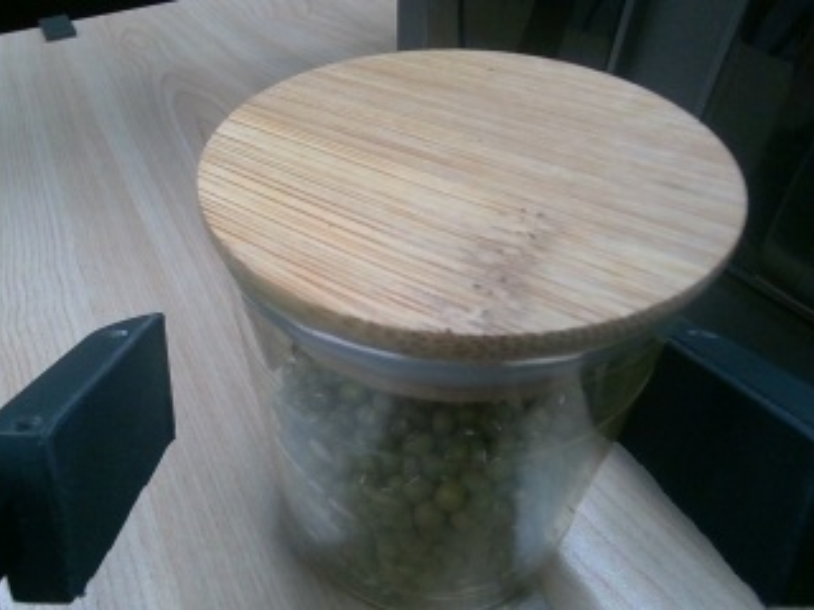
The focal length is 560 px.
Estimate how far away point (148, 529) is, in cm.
16.2
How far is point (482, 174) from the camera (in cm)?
9.8
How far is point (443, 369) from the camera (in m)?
0.077
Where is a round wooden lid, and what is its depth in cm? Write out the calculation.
Position in the image: (474, 207)
Edges: (202, 205), (744, 205)
Size in the image = 744 - 202 = 542 px
Real size ~ 8.8 cm
Distance from the camera = focal length * real size / size in the image = 560 * 8.8 / 542 = 9.1 cm
